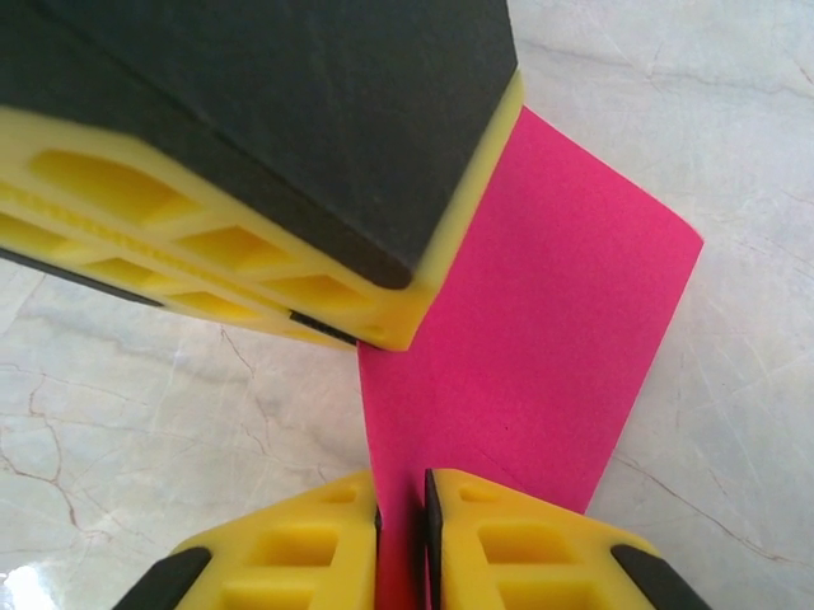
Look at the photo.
What's the along-axis gap between the gripper tips and the paper plane at <534, 318>? (in metres)
0.056m
Side of the paper plane at <534, 318> with respect to the end effector: left or right?
Right
